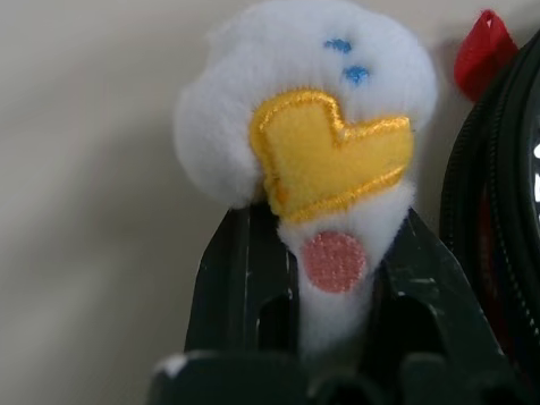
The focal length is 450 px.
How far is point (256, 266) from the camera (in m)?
0.063
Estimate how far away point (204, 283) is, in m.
0.063
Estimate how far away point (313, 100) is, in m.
0.067
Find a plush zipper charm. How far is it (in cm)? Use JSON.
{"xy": [306, 108], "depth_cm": 6.6}
